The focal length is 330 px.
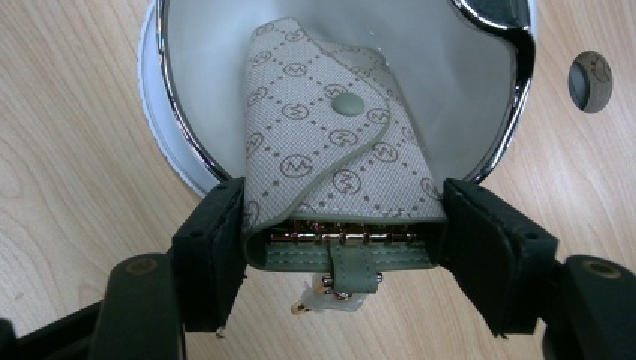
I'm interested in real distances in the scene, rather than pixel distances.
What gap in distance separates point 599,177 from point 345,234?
290mm

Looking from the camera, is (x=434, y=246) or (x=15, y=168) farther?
(x=15, y=168)

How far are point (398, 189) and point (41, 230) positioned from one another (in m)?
0.18

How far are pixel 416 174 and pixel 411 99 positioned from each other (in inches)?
2.47

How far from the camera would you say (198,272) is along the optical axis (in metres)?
0.07

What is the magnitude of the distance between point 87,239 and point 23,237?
0.03 m

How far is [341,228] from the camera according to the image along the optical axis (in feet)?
0.28

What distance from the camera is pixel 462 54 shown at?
0.13m

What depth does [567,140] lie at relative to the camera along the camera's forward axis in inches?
10.13

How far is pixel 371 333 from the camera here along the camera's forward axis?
0.21 m

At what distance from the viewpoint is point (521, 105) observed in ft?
0.35

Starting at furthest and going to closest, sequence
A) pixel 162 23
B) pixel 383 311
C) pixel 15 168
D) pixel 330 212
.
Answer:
pixel 383 311 > pixel 15 168 > pixel 162 23 > pixel 330 212

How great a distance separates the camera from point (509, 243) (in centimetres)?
6.8

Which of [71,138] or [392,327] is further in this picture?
[392,327]

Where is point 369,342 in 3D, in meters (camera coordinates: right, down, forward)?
(0.034, 0.107, 0.214)

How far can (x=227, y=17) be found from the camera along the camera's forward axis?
0.14 metres

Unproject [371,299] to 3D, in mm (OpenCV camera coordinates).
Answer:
(35, 78, 213)
